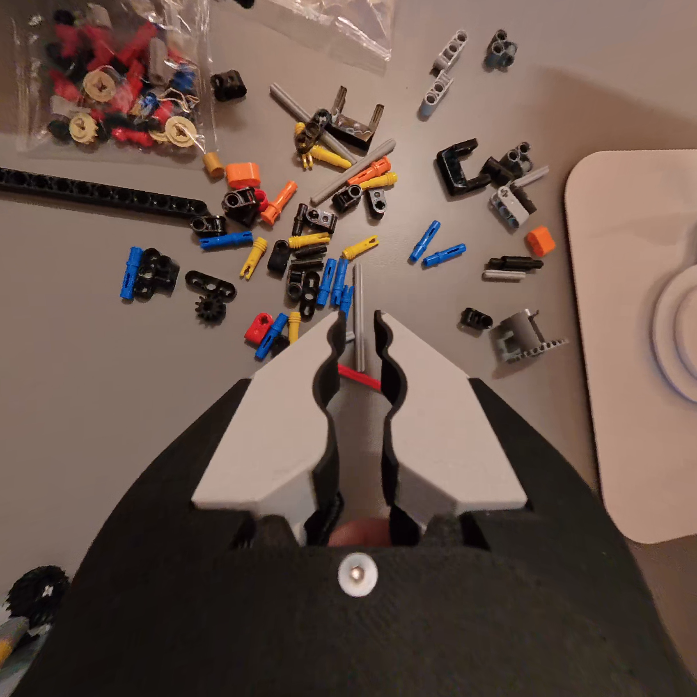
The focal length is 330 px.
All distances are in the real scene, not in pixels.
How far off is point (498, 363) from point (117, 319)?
192 mm

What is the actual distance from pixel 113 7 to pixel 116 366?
0.549 ft

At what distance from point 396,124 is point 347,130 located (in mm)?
31

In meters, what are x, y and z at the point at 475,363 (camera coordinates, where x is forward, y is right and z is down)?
(0.178, 0.070, 0.009)

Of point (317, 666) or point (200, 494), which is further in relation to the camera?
point (200, 494)

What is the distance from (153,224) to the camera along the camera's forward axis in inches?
6.35

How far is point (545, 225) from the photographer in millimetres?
185

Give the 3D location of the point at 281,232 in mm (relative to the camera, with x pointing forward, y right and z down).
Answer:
(168, -33, -58)

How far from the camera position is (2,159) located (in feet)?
0.507

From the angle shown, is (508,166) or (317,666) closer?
(317,666)

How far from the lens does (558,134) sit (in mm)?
188

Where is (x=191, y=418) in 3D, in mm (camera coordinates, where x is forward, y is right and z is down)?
(160, -73, 33)

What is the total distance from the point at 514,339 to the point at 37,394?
0.233 meters

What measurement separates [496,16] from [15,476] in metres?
0.339

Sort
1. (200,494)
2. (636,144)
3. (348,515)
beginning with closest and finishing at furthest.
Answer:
(200,494) < (348,515) < (636,144)

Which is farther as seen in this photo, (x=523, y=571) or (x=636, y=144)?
(x=636, y=144)

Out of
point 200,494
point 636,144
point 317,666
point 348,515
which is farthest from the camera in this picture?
point 636,144

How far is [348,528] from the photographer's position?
0.167 metres

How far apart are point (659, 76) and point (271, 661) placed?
0.331 m

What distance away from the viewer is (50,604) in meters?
0.139

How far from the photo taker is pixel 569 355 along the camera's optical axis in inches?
7.26

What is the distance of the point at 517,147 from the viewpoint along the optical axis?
6.95 inches

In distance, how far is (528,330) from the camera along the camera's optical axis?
16.0 centimetres
